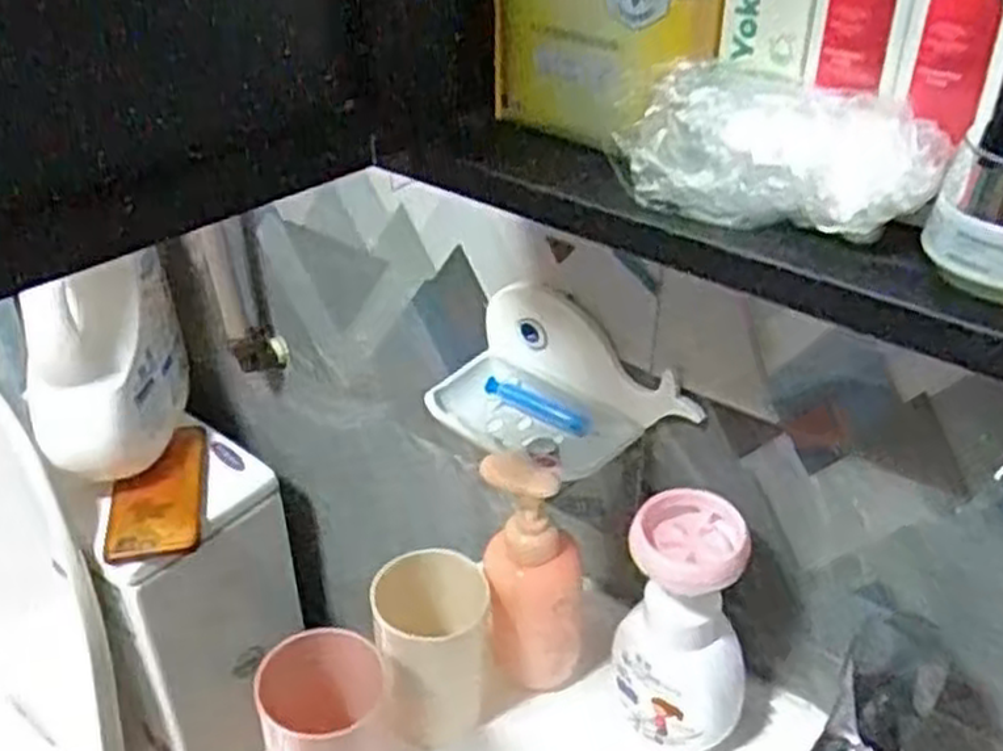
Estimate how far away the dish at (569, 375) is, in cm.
60.7
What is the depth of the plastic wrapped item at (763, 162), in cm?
40.1
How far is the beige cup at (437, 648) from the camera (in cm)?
62.1
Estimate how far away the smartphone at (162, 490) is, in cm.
84.5
